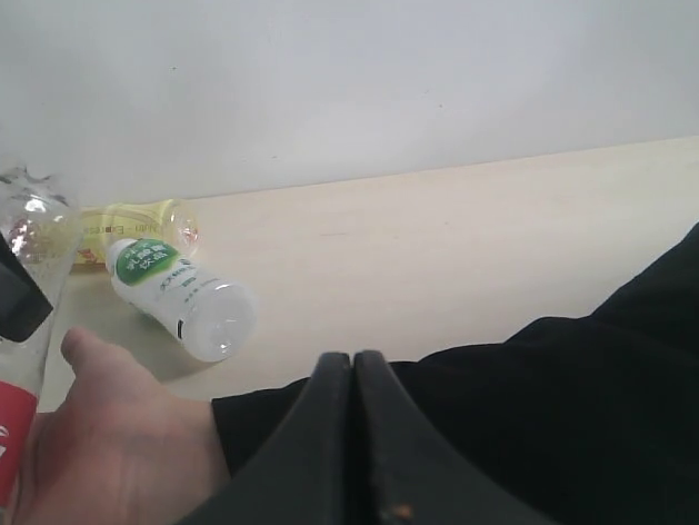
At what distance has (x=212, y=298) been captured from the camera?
387 millimetres

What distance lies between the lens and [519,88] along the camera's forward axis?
24.69 inches

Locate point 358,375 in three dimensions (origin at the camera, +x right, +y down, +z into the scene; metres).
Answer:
(0.002, 0.021, 0.104)

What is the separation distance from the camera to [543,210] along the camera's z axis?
0.567 m

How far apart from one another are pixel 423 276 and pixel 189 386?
0.720 feet

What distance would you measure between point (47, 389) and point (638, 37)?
0.662 m

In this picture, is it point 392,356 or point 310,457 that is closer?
point 310,457

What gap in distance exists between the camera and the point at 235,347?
0.422 meters

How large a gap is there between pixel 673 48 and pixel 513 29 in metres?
0.178

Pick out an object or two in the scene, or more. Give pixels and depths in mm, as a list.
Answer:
- green label (176, 289): 397 mm

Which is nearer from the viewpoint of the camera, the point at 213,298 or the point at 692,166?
the point at 213,298

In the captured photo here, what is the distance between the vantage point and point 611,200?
1.855ft

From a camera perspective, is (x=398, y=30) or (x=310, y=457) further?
(x=398, y=30)

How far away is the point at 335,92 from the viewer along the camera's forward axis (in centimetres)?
62.9

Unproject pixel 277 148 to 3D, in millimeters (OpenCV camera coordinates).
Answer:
(-90, -142, 674)

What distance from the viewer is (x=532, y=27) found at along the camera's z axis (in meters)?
0.583

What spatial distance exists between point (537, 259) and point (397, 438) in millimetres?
443

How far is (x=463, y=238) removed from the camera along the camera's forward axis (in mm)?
542
